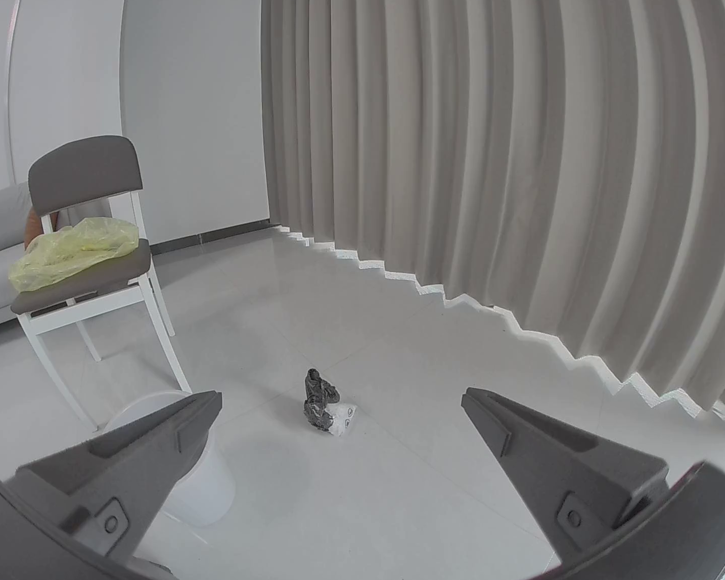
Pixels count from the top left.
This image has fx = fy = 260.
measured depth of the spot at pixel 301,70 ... 138.9 cm
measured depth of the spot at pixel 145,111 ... 126.3 cm
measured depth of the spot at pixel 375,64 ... 106.6 cm
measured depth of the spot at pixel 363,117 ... 120.7 cm
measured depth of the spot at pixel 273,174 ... 209.6 cm
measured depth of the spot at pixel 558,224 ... 77.9 cm
